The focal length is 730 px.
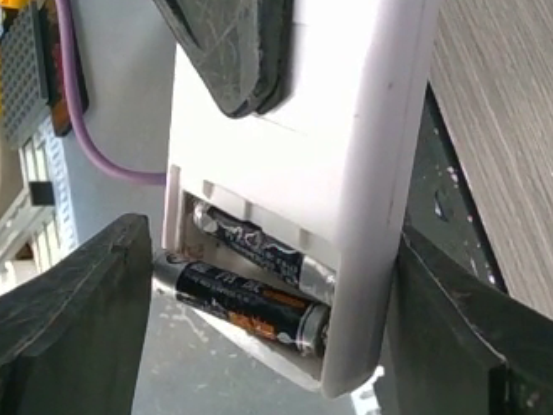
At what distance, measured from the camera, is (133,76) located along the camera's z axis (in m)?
0.672

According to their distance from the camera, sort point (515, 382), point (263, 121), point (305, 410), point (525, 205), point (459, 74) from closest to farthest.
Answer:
point (515, 382) → point (263, 121) → point (525, 205) → point (459, 74) → point (305, 410)

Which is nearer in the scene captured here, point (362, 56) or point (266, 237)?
point (362, 56)

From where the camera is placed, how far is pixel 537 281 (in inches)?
14.05

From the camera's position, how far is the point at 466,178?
38.8 centimetres

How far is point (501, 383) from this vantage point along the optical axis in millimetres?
66

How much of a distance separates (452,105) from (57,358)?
0.341 meters

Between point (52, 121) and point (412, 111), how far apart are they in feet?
2.358

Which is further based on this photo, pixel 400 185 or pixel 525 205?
pixel 525 205

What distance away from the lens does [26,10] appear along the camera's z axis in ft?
2.690

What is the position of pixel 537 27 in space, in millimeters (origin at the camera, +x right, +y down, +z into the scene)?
(129, -89, 351)

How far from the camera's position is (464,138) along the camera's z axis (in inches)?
15.27

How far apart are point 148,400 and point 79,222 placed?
0.208m

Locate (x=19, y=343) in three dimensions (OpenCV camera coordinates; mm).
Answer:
(-28, 15, 80)

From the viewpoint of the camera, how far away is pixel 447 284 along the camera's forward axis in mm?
102

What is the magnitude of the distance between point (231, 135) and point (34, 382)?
71 millimetres

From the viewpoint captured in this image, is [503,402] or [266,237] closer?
[503,402]

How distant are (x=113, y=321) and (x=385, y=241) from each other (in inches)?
1.82

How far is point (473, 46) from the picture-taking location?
1.249 ft

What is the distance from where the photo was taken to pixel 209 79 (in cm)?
12.7

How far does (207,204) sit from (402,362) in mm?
52

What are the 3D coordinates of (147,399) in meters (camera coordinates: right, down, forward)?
(-0.113, 0.167, 0.655)

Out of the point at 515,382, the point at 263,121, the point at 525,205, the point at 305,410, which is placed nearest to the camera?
the point at 515,382
